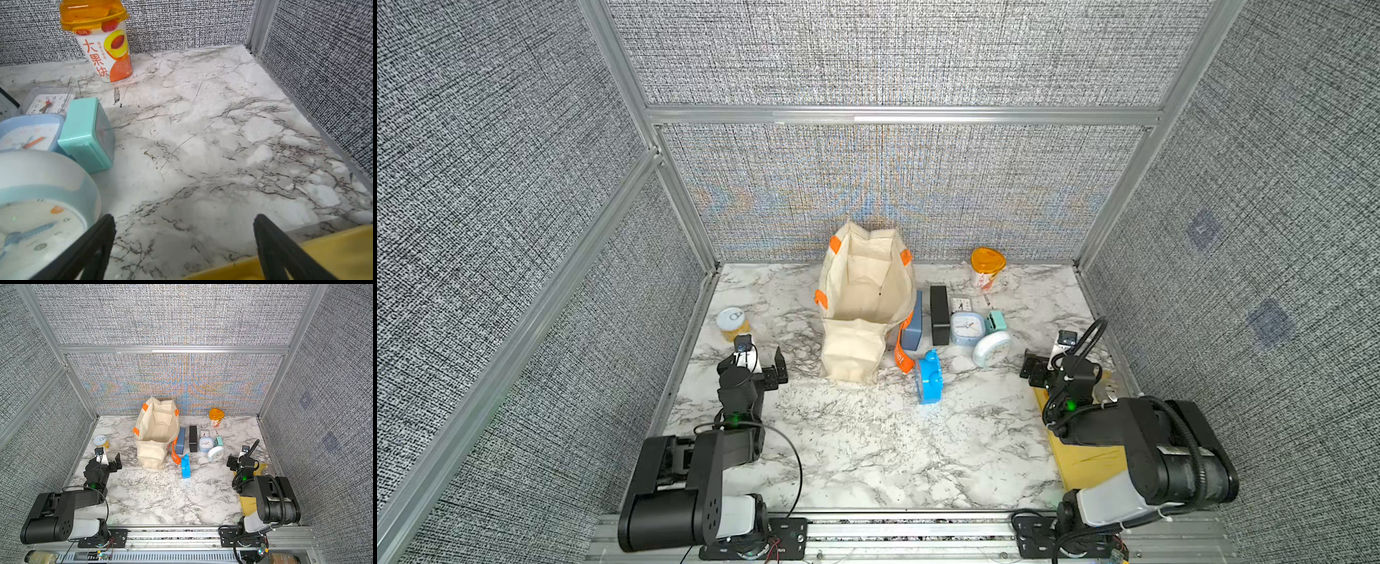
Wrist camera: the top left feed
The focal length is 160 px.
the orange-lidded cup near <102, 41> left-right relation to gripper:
left
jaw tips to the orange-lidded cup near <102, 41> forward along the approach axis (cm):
21.7
